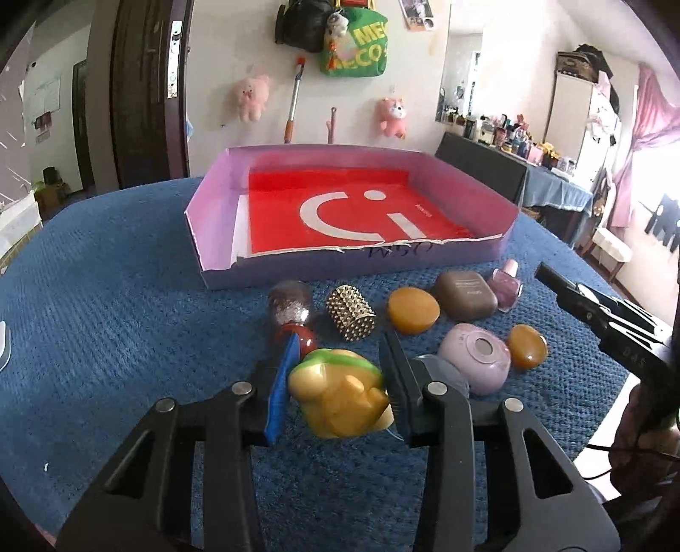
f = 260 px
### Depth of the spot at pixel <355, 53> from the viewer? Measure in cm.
87.3 cm

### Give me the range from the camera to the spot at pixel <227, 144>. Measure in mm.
1114 mm

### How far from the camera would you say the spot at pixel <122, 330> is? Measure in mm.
144 mm

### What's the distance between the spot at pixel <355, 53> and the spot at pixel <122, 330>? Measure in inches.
51.2 in

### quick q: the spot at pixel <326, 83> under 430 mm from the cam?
no

